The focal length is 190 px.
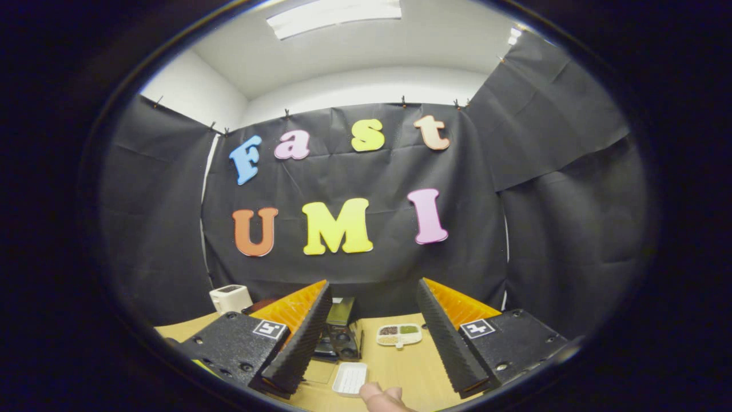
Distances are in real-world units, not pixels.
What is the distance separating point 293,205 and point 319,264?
370 mm

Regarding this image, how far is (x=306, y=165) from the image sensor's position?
960mm

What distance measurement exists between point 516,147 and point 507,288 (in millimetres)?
823

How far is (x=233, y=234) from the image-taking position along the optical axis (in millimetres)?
811

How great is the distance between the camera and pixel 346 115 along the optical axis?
1.022 meters

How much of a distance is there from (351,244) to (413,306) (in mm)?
497

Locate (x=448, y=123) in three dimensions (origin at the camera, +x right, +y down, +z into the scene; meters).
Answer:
(0.505, -0.612, 0.963)

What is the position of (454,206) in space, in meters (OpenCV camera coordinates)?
(0.455, -0.019, 0.894)

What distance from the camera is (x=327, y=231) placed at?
89.6 centimetres

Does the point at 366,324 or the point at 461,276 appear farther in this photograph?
the point at 461,276

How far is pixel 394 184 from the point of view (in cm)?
93.8

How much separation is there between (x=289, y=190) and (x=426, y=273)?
0.866 m

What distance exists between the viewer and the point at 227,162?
0.869 meters

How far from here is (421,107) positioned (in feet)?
3.333

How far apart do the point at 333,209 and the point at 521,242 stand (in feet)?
3.186

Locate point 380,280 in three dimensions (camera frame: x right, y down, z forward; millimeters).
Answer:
(59, 396, 845)

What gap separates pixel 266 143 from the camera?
0.952 meters

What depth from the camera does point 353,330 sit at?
1.320 feet

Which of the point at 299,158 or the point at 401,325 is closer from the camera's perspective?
the point at 401,325

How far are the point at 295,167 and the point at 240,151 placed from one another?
421mm

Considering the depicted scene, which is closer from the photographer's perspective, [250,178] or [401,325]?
[401,325]
